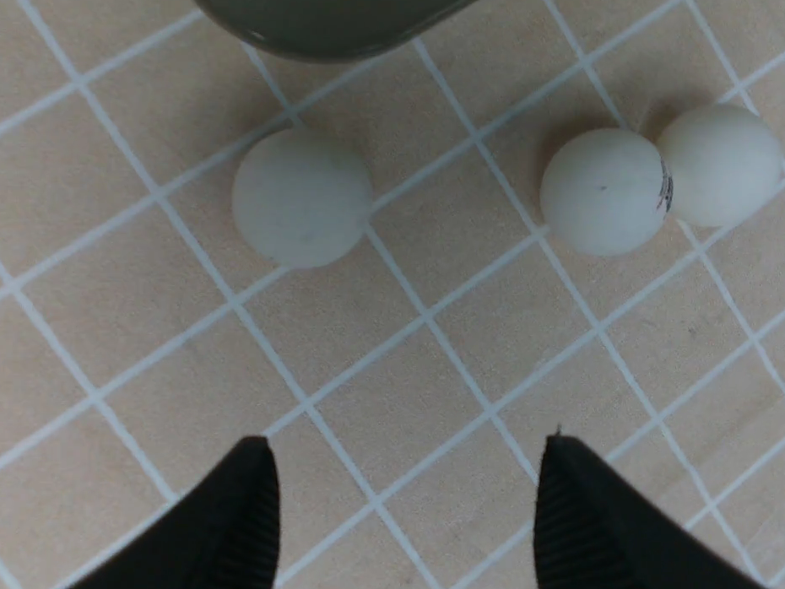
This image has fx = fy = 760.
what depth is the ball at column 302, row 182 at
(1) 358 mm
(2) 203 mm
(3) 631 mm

2

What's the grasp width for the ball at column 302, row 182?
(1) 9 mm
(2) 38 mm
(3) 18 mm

2

